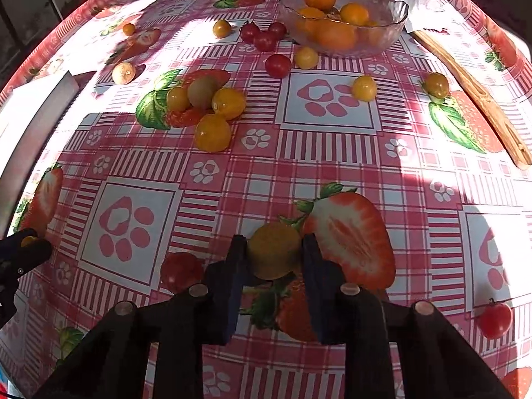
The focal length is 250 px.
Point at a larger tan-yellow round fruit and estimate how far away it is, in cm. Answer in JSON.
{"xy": [272, 248], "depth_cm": 10.6}
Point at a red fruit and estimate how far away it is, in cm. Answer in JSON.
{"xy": [181, 270], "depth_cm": 11.0}
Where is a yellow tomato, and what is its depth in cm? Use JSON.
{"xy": [229, 102], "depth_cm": 16.4}
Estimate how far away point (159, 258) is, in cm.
13.0
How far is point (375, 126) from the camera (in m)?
0.16
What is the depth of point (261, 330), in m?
0.11
